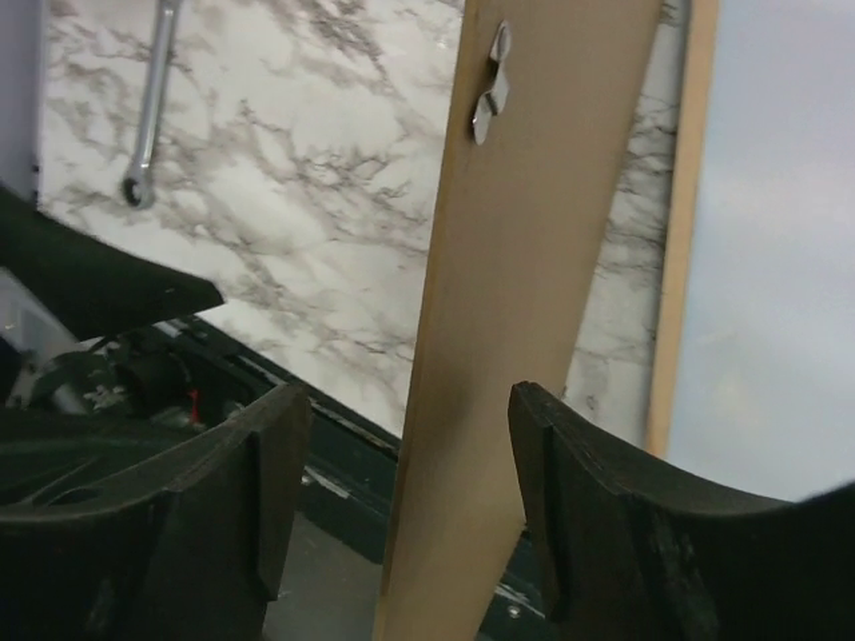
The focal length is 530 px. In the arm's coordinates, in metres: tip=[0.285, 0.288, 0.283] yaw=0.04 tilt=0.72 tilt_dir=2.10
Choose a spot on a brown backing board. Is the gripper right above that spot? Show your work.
Brown backing board: pixel (660, 417)
Spot straight below the gripper: (559, 264)
Offset right in the picture ≈ 0.078 m
Offset up in the picture ≈ -0.103 m
Picture right, in the arm's axes = (cos(yaw), sin(yaw)) = (cos(0.04), sin(0.04)) = (0.999, 0.040)
Picture up, in the arm's axes = (-sin(yaw), cos(yaw)) = (-0.040, 0.999)
Move = offset right × picture right + offset up × picture up = 0.078 × (0.999, 0.040) + (-0.103) × (-0.040, 0.999) = (0.082, -0.100) m
Target = tip + move = (0.285, 0.288) + (0.082, -0.100) = (0.367, 0.188) m
Length of the move = √(0.082² + (-0.100)²) = 0.129 m
Lined up (within 0.02 m)? 0.129 ≥ 0.02, so no
